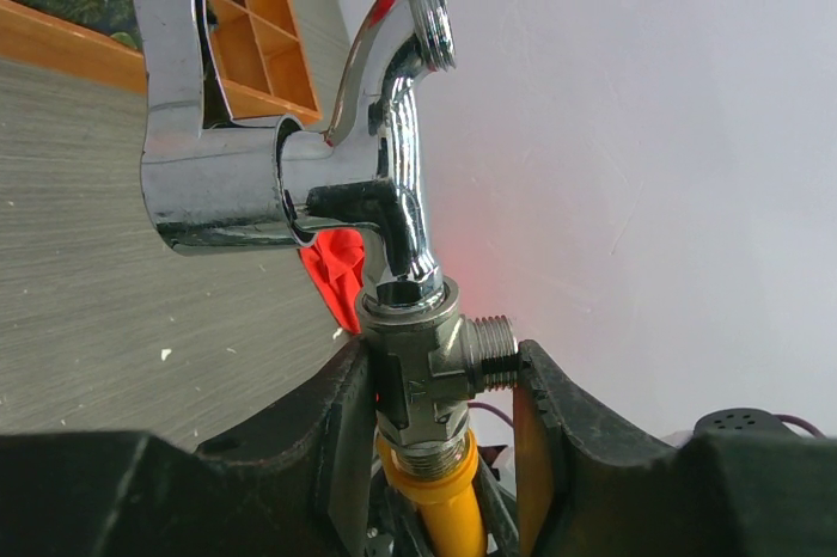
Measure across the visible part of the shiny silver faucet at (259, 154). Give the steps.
True span ≈ 5.6 cm
Edges: (144, 154), (420, 154)
Span in pixels = 420 − 144 = 276 px
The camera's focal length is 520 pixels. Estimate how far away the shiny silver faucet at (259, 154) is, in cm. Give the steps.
Distance from the camera = focal length × true span / span in pixels = 520 × 5.6 / 276 = 10.6 cm
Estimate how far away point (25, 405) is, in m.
0.280
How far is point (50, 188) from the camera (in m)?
0.321
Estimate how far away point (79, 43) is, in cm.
31.9
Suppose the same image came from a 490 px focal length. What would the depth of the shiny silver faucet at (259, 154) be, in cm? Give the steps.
Distance from the camera = focal length × true span / span in pixels = 490 × 5.6 / 276 = 9.9 cm
